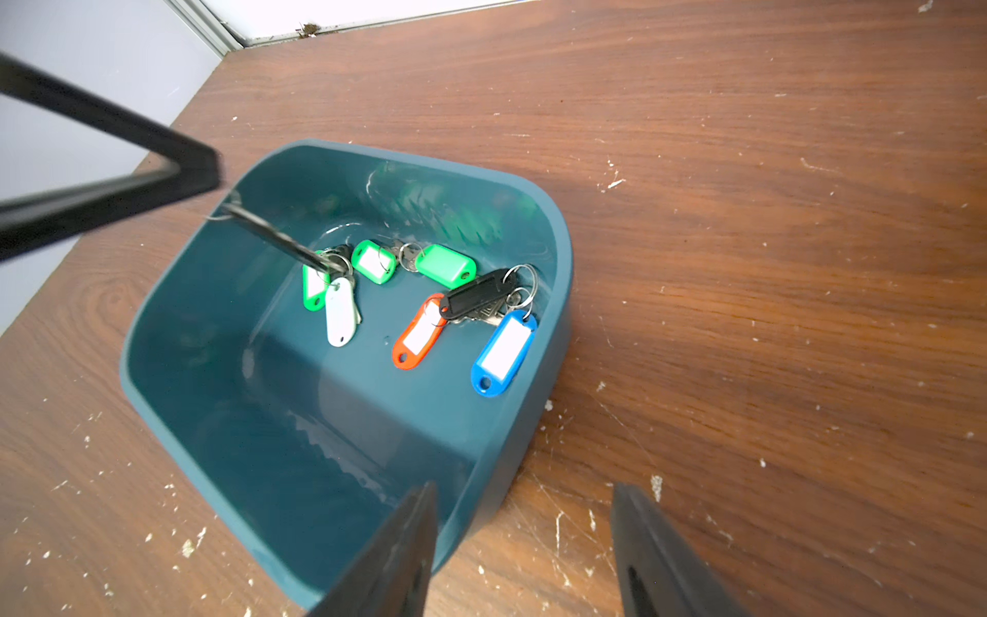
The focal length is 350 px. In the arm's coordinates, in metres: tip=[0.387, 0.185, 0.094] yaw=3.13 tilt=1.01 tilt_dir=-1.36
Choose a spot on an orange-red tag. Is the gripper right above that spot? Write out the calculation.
Orange-red tag: pixel (416, 341)
Where the gripper would land: (561, 511)
Gap right in the image ~ -0.082 m
Gap up in the image ~ 0.085 m
Image right, in the arm's axes = (cos(yaw), sin(yaw)) = (cos(3.13), sin(3.13)) = (-1.000, 0.012)
Image up, in the arm's axes = (-sin(yaw), cos(yaw)) = (-0.012, -1.000)
Move = gap right * image right + gap up * image up = -0.082 * (-1.000, 0.012) + 0.085 * (-0.012, -1.000) = (0.081, -0.086) m
Target = tip + move = (0.387, 0.185) + (0.081, -0.086) = (0.468, 0.099) m
Distance to move = sqrt(0.081**2 + (-0.086)**2) = 0.118 m
Lined up (within 0.02 m)? 0.118 >= 0.02, so no
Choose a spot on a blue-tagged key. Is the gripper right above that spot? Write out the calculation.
Blue-tagged key: pixel (498, 363)
Where the gripper would land: (561, 511)
Gap right in the image ~ -0.028 m
Gap up in the image ~ 0.066 m
Image right, in the arm's axes = (cos(yaw), sin(yaw)) = (cos(3.13), sin(3.13)) = (-1.000, 0.012)
Image up, in the arm's axes = (-sin(yaw), cos(yaw)) = (-0.012, -1.000)
Move = gap right * image right + gap up * image up = -0.028 * (-1.000, 0.012) + 0.066 * (-0.012, -1.000) = (0.027, -0.066) m
Target = tip + move = (0.387, 0.185) + (0.027, -0.066) = (0.414, 0.119) m
Distance to move = sqrt(0.027**2 + (-0.066)**2) = 0.071 m
Lined up (within 0.02 m)? 0.071 >= 0.02, so no
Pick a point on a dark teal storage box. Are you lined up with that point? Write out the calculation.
Dark teal storage box: pixel (303, 433)
Where the gripper would land: (561, 511)
Gap right in the image ~ -0.157 m
Gap up in the image ~ 0.038 m
Image right, in the arm's axes = (cos(yaw), sin(yaw)) = (cos(3.13), sin(3.13)) = (-1.000, 0.012)
Image up, in the arm's axes = (-sin(yaw), cos(yaw)) = (-0.012, -1.000)
Move = gap right * image right + gap up * image up = -0.157 * (-1.000, 0.012) + 0.038 * (-0.012, -1.000) = (0.157, -0.040) m
Target = tip + move = (0.387, 0.185) + (0.157, -0.040) = (0.544, 0.145) m
Distance to move = sqrt(0.157**2 + (-0.040)**2) = 0.162 m
Lined up (within 0.02 m)? 0.162 >= 0.02, so no
